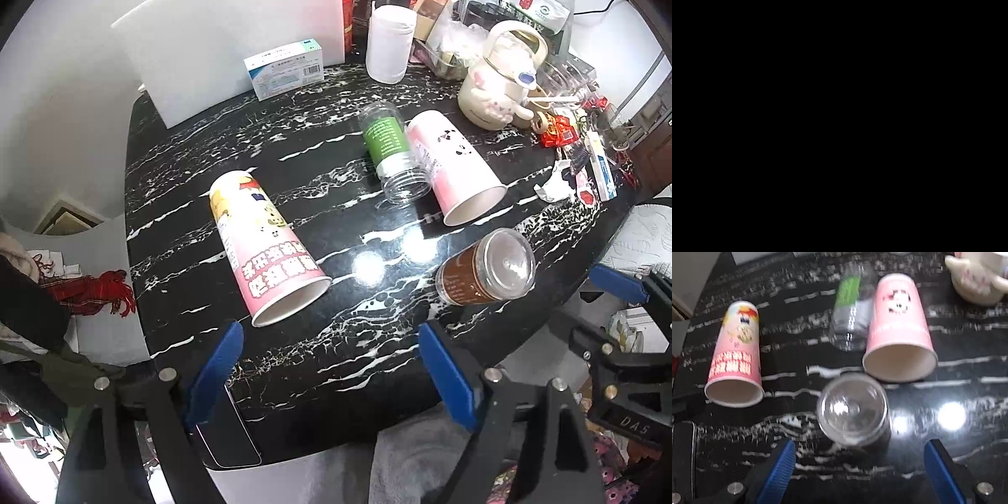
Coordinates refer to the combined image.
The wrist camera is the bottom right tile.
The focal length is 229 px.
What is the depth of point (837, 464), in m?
0.282
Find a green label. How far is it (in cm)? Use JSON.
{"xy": [849, 290], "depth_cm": 30.3}
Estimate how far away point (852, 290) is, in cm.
30.3
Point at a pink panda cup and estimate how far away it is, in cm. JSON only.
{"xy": [900, 330], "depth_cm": 24.1}
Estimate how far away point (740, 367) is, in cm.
27.3
